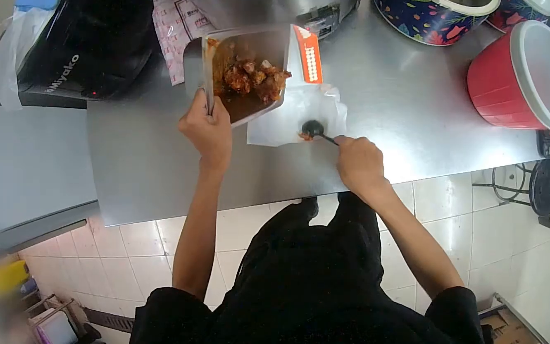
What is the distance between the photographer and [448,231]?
119.8 centimetres

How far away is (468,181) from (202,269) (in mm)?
1431

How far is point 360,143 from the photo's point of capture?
1.191ft

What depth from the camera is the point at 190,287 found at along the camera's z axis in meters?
0.362

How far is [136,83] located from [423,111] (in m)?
0.721

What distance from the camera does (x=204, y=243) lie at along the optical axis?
37.3 centimetres

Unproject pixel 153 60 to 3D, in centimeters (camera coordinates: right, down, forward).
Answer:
(-31.9, -29.3, 56.6)

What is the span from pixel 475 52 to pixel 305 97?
464mm

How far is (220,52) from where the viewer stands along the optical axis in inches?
16.59

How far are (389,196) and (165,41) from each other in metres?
0.616

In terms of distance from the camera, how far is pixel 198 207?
0.361 meters

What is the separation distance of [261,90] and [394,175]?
0.343 meters

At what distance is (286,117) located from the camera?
1.741ft

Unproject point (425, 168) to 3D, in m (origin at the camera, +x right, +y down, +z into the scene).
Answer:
(0.339, -0.014, 0.509)

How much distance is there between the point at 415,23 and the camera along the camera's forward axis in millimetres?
396

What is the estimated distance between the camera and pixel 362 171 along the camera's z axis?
344 millimetres

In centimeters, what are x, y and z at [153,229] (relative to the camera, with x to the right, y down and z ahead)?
(-80.9, 36.1, 152.0)
